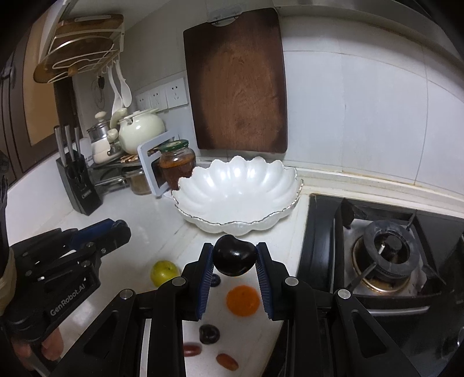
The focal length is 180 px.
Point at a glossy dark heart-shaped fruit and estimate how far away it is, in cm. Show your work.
Location: (234, 257)
Endpoints: (213, 249), (253, 264)
Span in pixels = sqrt((253 - 213)^2 + (264 - 249)^2) = 43 px
Real span: about 2.8 cm
Distance from the camera = focal length * real span / span in pixels = 180 * 2.8 / 43 = 11.7 cm
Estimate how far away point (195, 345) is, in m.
0.171
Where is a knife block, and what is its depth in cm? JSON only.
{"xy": [83, 195], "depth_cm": 44.9}
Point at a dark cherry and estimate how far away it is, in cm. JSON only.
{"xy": [210, 334], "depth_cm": 16.9}
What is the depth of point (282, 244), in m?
0.307
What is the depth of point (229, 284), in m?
0.251
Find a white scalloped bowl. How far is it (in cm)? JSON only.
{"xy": [237, 197], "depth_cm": 44.4}
